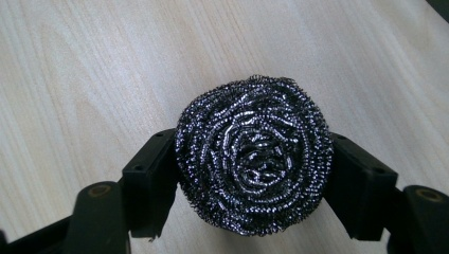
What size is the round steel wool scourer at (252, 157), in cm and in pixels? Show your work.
Real size ≈ 4.8 cm
Edges: (181, 179), (329, 134)
Size in pixels = √((329 - 181)² + (179 - 134)²) = 155 px
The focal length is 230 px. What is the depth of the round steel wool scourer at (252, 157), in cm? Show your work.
Depth = focal length × real size / size in pixels = 230 × 4.8 / 155 = 7.1 cm
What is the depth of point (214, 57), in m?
0.11
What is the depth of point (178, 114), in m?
0.12
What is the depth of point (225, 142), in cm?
6.8
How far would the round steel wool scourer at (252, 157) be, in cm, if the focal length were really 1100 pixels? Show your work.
Depth = focal length × real size / size in pixels = 1100 × 4.8 / 155 = 34.1 cm
